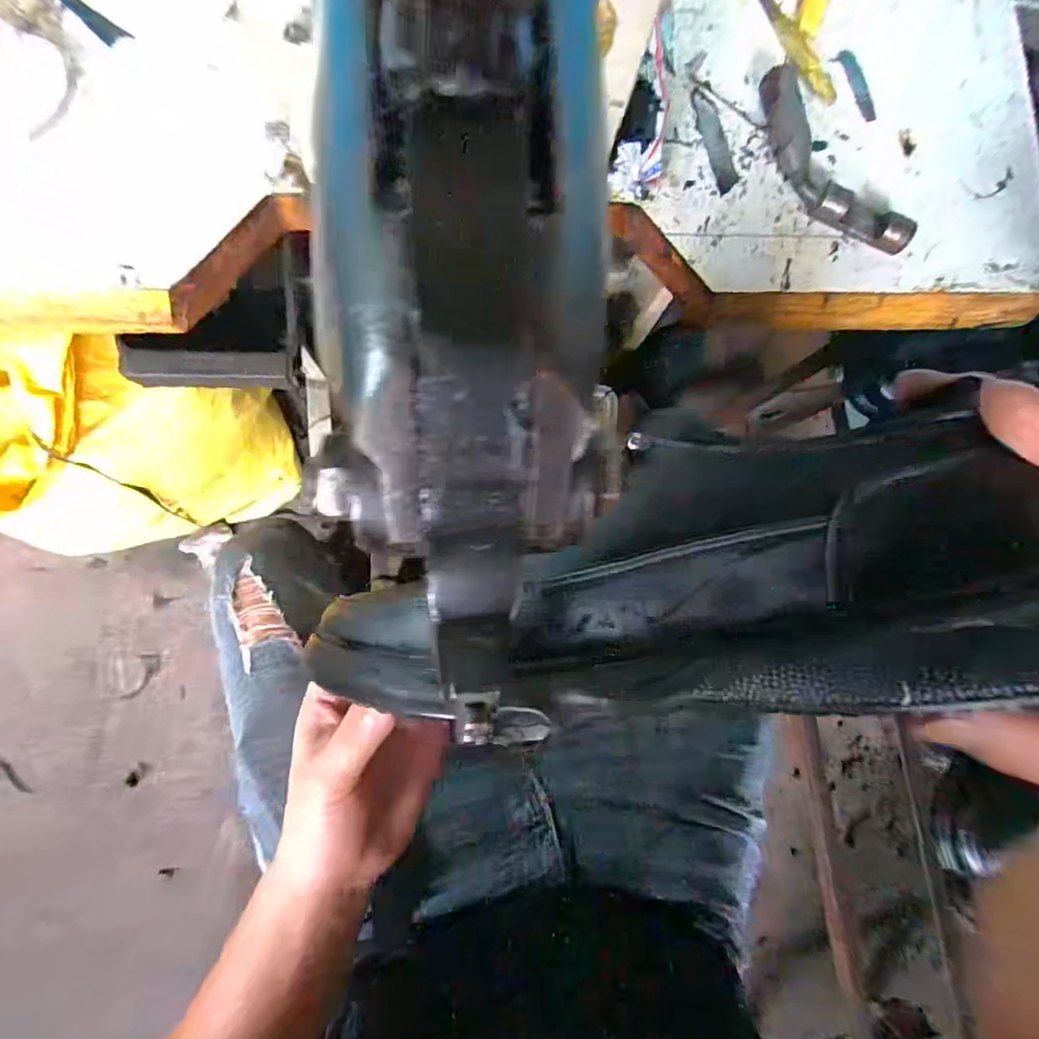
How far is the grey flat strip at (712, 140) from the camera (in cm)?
39.4
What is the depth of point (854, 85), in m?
0.411
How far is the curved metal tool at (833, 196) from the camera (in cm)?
38.7
